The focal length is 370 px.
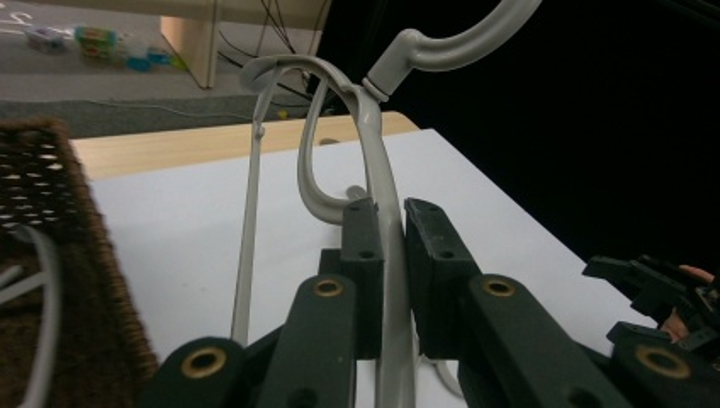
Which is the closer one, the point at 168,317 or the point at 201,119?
the point at 168,317

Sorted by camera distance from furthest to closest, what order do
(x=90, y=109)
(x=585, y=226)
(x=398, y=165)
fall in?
(x=90, y=109) → (x=585, y=226) → (x=398, y=165)

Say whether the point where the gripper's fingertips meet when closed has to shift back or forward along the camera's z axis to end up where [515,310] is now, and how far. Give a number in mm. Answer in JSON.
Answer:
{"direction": "back", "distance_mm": 57}

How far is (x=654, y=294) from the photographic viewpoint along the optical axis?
357 millimetres

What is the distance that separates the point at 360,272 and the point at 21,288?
34.2 cm

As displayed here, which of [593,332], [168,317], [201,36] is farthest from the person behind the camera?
[201,36]

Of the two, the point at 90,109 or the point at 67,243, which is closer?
the point at 67,243

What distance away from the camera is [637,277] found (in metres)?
0.364

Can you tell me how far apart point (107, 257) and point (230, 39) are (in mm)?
2085

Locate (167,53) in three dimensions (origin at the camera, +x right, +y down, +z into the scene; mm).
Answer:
(-959, -749, 1821)

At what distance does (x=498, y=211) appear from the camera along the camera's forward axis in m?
0.637

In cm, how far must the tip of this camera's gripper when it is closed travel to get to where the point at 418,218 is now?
2.5

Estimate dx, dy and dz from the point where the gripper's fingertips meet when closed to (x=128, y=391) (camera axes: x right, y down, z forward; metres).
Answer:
(-0.182, 0.132, 0.159)

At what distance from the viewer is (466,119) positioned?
4.057 ft

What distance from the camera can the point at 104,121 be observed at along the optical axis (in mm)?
1408

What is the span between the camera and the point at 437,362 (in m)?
0.378

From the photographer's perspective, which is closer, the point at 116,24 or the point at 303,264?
the point at 303,264

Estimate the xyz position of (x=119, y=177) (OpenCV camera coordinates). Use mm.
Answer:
(-271, -30, 413)

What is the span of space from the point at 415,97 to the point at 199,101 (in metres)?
1.005

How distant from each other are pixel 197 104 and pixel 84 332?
1.583 metres

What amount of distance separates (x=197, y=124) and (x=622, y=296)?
1572mm

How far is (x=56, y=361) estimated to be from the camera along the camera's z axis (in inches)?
10.61

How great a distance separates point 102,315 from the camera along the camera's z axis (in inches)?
11.84

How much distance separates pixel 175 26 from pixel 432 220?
2.133 metres

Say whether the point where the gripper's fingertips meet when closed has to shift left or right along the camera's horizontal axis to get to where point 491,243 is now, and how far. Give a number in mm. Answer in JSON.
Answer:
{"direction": "right", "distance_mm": 192}

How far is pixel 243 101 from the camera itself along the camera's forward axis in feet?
5.940

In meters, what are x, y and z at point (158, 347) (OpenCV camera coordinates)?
(-0.168, 0.120, 0.306)
